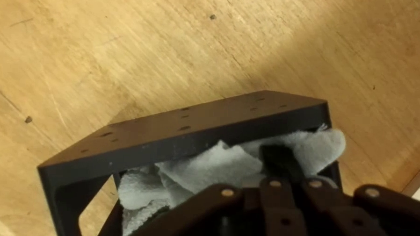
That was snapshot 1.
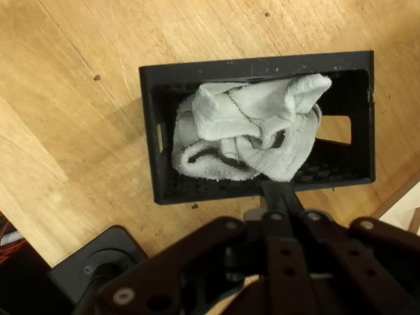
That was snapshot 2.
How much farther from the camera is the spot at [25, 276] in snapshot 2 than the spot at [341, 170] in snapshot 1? 50.9 centimetres
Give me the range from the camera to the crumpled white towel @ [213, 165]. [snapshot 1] about 15.5 centimetres
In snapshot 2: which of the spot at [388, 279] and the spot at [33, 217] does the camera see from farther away the spot at [33, 217]
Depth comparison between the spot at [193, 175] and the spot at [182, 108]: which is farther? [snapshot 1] the spot at [182, 108]
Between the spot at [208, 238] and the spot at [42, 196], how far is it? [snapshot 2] about 25.4 centimetres
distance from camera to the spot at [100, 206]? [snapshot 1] about 28.9 centimetres
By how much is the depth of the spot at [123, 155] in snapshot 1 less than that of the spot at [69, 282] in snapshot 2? 15.7 centimetres
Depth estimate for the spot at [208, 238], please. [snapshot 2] about 11.2 centimetres
